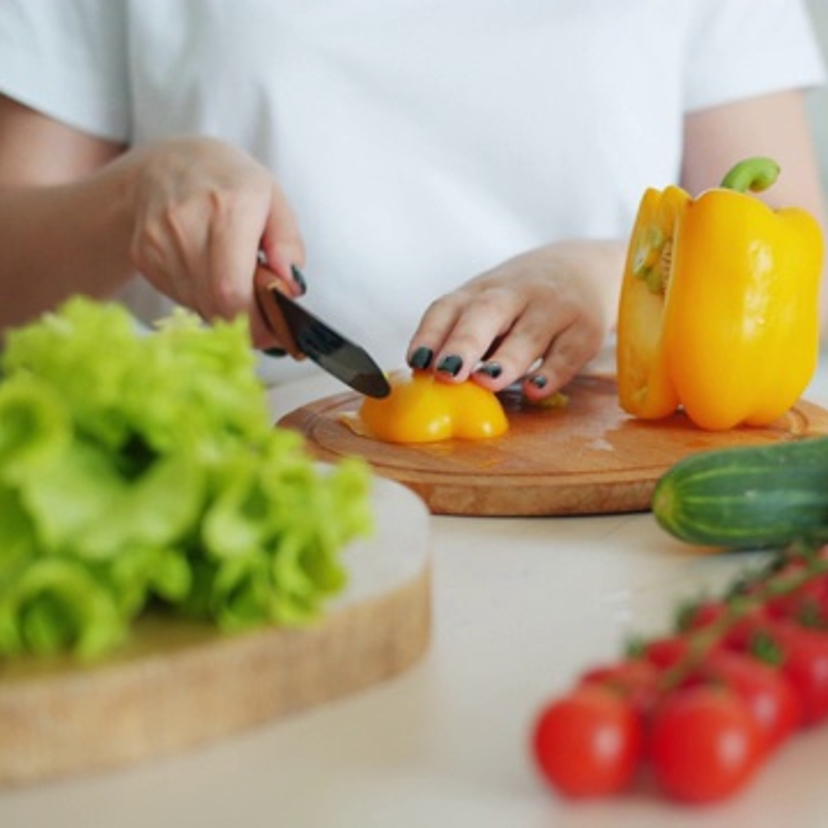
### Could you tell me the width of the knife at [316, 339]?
1.7 cm

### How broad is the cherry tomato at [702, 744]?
3.2 cm

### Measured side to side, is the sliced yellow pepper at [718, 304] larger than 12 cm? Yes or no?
no

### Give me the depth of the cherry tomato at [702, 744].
77.2 cm

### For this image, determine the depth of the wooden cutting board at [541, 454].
110.6 cm

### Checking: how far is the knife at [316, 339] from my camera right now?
112.2 cm

